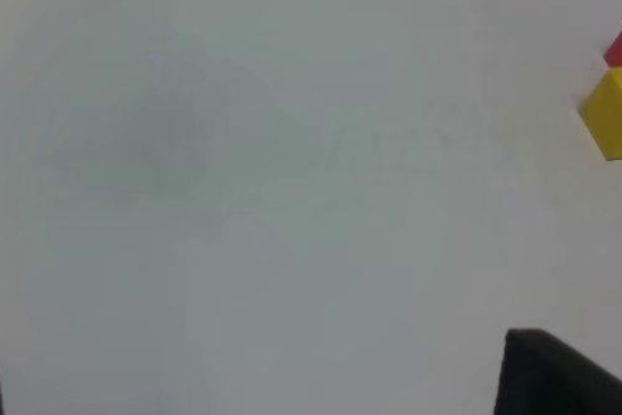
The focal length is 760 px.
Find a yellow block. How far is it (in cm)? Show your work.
Position in the image: (605, 113)
Edge pixels: (604, 76), (604, 154)
Apparent span = 154 - 76 = 78 px
Actual span ~ 4.5 cm
Distance = focal length * actual span / apparent span = 760 * 4.5 / 78 = 43.8 cm
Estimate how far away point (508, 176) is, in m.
0.428
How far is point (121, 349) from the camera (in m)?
0.350
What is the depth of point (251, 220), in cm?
39.5
